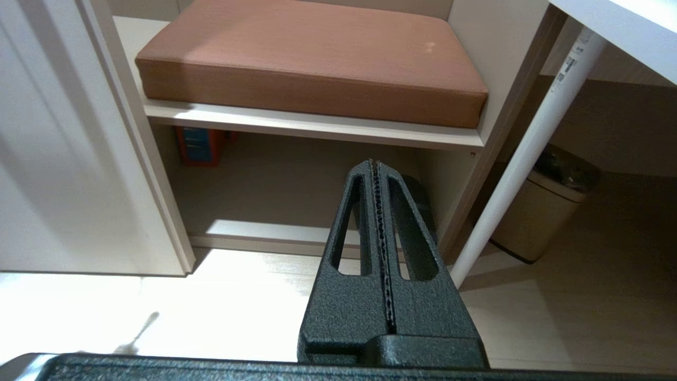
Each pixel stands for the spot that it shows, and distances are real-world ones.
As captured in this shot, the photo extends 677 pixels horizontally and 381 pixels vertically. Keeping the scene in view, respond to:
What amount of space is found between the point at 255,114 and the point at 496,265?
758 mm

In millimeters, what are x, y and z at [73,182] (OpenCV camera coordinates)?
(-509, -16, 650)

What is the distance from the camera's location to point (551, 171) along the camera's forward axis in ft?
2.710

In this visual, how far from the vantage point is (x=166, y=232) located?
75.5cm

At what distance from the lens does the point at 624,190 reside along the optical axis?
1223 mm

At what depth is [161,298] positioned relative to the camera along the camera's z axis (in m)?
0.822

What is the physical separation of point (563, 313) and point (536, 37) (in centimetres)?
70.2

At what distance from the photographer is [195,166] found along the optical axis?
1076 mm

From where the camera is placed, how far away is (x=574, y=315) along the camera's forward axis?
0.868m

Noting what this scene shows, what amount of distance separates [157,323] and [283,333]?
0.287 m

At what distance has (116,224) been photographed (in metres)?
0.731

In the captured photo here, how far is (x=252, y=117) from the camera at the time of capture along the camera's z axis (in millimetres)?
665

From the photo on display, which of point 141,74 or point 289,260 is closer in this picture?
point 141,74

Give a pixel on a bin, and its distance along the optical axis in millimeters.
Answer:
(533, 211), 874 millimeters

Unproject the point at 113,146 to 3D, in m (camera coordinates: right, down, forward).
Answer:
(-0.398, -0.079, 0.599)

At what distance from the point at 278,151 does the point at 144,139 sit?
0.560m

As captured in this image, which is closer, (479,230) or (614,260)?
(479,230)

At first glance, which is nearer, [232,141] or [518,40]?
[518,40]
